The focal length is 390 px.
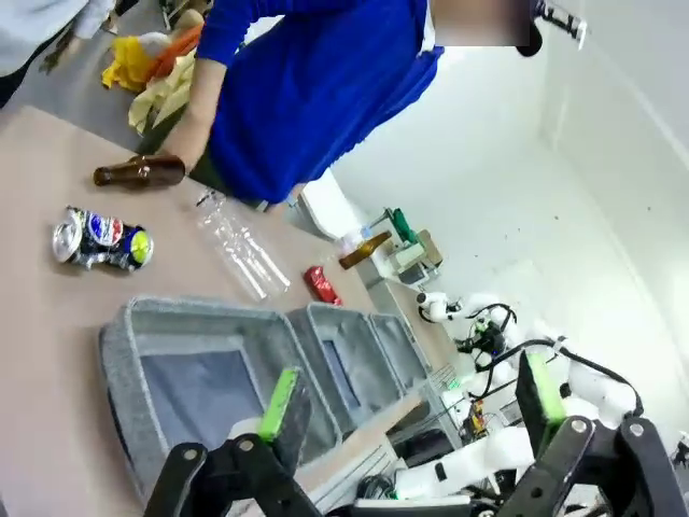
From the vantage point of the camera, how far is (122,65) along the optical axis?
1.83m

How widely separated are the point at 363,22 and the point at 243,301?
548 millimetres

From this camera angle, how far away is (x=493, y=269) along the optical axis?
3.54 metres

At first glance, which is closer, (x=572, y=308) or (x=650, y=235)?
(x=650, y=235)

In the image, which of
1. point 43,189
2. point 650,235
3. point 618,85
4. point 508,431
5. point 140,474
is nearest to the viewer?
point 140,474

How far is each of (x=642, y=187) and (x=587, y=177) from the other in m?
0.74

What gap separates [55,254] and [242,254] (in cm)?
42.5

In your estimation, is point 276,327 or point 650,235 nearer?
point 276,327

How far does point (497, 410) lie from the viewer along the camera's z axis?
2459 mm

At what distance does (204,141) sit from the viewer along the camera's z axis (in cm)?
62.8

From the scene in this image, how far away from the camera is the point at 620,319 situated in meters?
2.92

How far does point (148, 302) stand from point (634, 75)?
10.445ft

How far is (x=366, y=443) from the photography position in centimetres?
75.3

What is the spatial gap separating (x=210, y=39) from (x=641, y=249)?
12.204 ft

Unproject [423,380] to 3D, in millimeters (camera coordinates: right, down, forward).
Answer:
(229, 339, 1091)

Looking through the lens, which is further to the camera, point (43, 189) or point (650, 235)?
point (650, 235)

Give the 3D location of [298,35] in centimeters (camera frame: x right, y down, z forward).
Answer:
(-8.7, -43.1, 64.5)

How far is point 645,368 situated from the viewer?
2712 mm

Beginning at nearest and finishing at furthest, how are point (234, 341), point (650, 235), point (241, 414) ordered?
point (241, 414) < point (234, 341) < point (650, 235)

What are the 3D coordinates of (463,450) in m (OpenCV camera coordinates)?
(0.325, 0.512, 0.959)

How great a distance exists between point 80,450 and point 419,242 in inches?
90.30

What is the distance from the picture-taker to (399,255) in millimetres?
2458

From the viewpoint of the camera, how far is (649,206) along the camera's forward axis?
2550 mm
